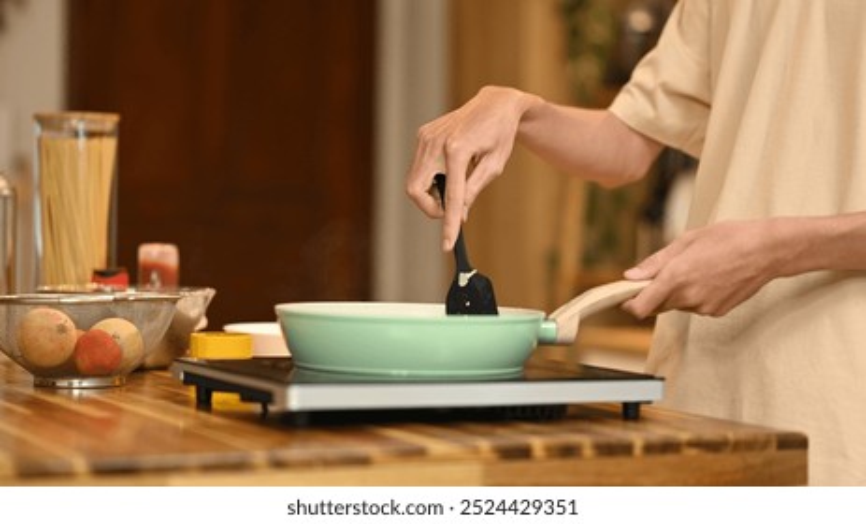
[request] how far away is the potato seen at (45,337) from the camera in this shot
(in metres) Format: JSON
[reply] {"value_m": 2.224}
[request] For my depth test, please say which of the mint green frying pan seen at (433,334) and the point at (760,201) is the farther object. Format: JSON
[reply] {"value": "point at (760,201)"}
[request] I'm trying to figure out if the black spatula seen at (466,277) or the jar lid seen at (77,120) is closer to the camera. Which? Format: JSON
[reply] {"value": "black spatula"}
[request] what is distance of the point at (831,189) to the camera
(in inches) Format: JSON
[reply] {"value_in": 98.9}
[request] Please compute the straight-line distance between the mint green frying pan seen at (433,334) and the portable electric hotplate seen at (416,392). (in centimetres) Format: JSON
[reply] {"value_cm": 7.1}
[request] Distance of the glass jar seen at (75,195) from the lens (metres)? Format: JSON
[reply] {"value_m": 2.785}
